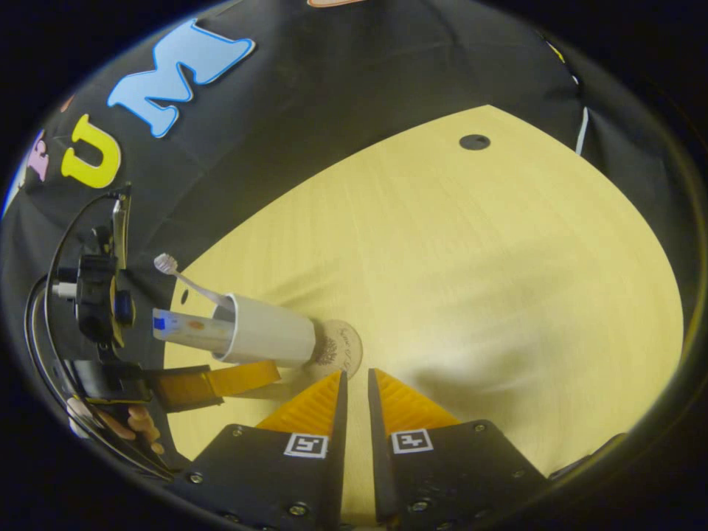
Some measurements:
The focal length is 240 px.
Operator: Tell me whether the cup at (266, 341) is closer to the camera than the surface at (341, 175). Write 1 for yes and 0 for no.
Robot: 1
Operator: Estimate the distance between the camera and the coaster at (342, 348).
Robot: 263 millimetres.
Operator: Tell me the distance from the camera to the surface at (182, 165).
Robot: 410 millimetres.
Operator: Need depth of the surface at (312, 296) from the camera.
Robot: 332 millimetres.
